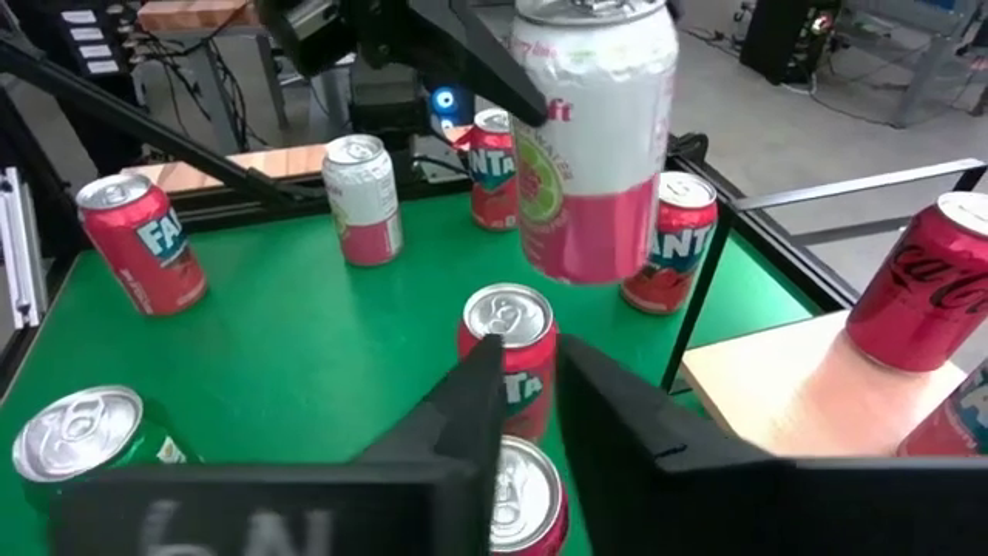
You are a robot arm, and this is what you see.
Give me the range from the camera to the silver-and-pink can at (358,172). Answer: Roughly 45.2 cm.
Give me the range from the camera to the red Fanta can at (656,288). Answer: Roughly 45.0 cm.
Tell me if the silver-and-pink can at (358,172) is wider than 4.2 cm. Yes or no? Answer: yes
